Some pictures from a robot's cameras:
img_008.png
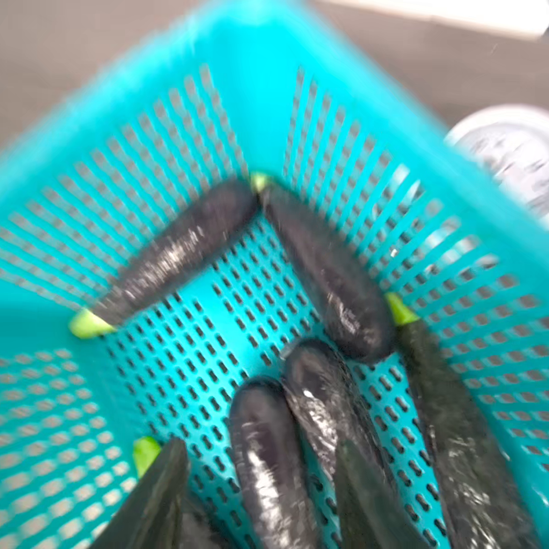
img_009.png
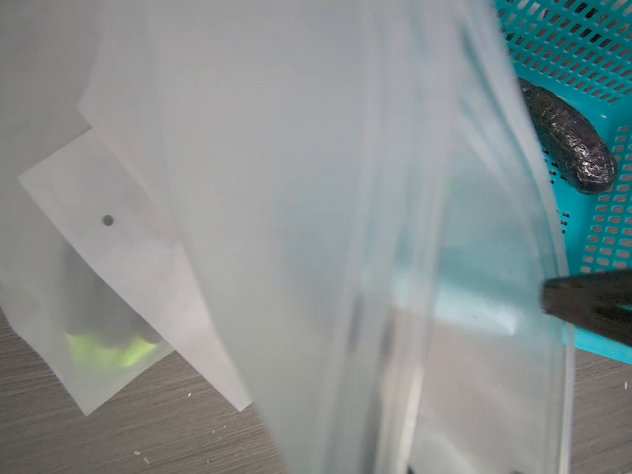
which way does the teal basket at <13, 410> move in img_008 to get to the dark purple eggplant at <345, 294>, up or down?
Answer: up
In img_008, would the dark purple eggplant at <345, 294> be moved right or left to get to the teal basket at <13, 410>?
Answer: left
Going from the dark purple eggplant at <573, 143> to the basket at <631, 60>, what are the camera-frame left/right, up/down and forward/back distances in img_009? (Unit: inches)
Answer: right by 1.6; up by 2.6; back by 0.7
